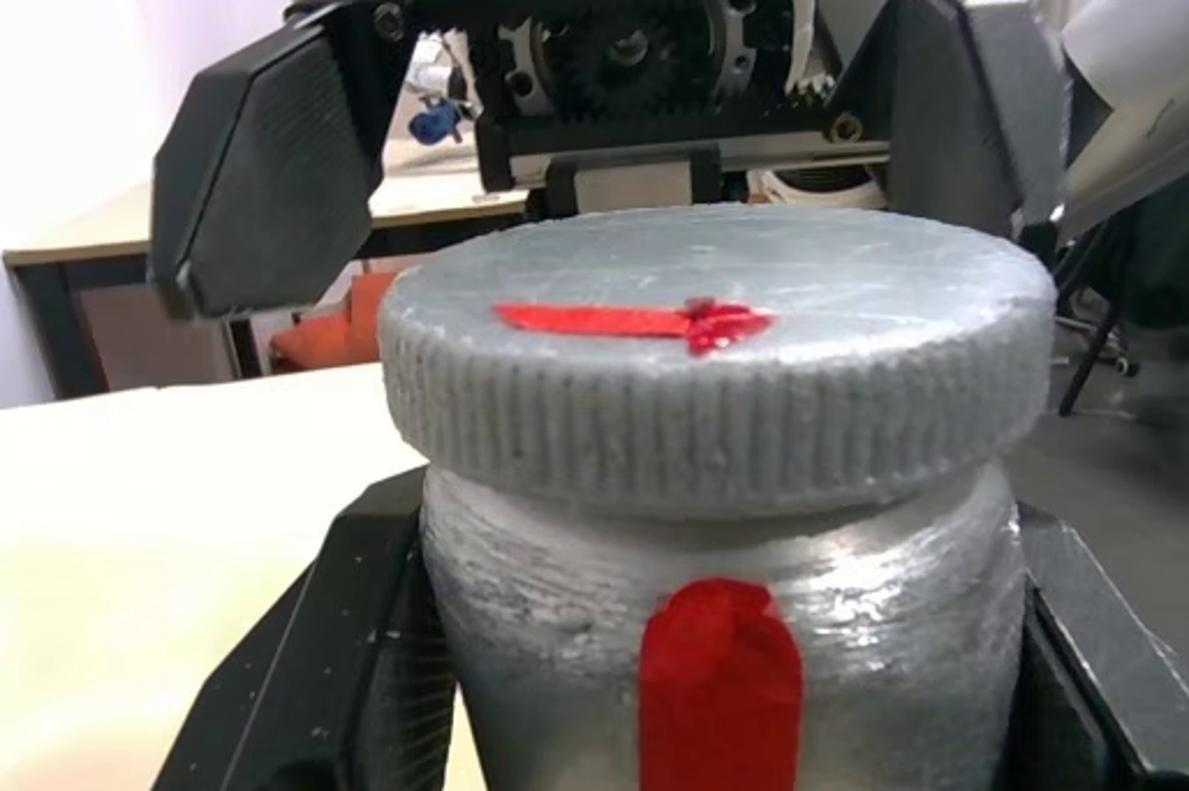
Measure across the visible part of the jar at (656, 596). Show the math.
Actual size ≈ 4.3 cm
Edges: (438, 596), (1023, 596)
Size in the image = 1023 - 438 = 585 px
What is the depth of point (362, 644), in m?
0.067
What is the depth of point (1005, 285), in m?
0.063
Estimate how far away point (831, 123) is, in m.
0.142
